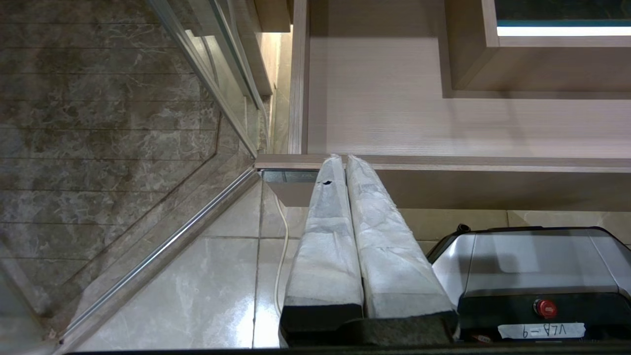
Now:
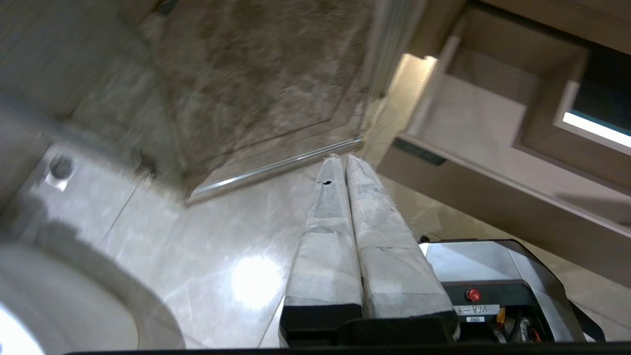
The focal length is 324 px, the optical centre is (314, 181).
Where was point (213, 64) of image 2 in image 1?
[35, 147]
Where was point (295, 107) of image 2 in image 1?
[164, 157]
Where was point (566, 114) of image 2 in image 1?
[497, 27]
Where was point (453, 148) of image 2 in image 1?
[371, 132]
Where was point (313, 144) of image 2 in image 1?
[205, 194]
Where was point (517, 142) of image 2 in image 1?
[448, 88]
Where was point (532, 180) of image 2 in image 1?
[488, 130]
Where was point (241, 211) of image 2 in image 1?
[147, 324]
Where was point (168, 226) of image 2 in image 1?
out of view
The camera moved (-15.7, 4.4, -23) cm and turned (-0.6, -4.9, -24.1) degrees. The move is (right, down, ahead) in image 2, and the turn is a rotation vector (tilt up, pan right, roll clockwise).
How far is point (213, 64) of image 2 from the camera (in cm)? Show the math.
In image 1: (35, 147)
Lens distortion: small
Without the rotation = (35, 147) rotated by (0.6, 4.9, 24.1) degrees = (114, 47)
Parallax in x = 114 - 213 = -99 px
Pixels from centre = 114 - 314 = -200 px
Depth = (focal length * move right - pixels from centre * move ahead) / parallax = (324 * (-15.7) - (-200) * (-23)) / (-99) = (-5086.8 - 4600) / (-99) = -9686.8 / (-99) = 97.8 cm
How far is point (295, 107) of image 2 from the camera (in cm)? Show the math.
In image 1: (164, 157)
Lens distortion: small
Without the rotation = (164, 157) rotated by (0.6, 4.9, 24.1) degrees = (218, 103)
Parallax in x = 218 - 295 = -77 px
Pixels from centre = 218 - 314 = -96 px
Depth = (focal length * move right - pixels from centre * move ahead) / parallax = (324 * (-15.7) - (-96) * (-23)) / (-77) = (-5086.8 - 2208) / (-77) = -7294.8 / (-77) = 94.7 cm
